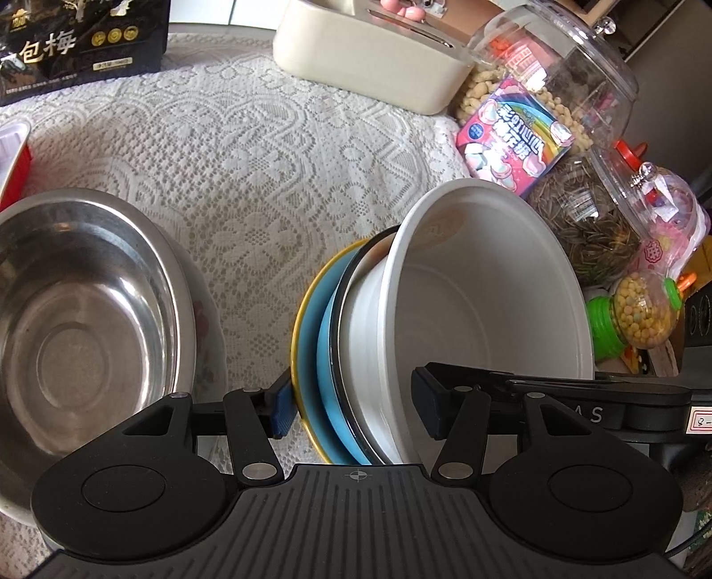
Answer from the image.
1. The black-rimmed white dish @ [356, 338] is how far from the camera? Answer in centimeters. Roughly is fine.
around 11 centimeters
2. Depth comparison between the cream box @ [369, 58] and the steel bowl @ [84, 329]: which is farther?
the cream box
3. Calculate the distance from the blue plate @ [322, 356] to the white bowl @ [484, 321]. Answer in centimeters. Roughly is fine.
around 11 centimeters
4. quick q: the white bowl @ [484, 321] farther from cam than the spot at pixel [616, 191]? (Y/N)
N
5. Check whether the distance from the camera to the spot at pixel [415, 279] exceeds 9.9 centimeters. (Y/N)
Y
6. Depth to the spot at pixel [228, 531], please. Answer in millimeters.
around 42 millimeters
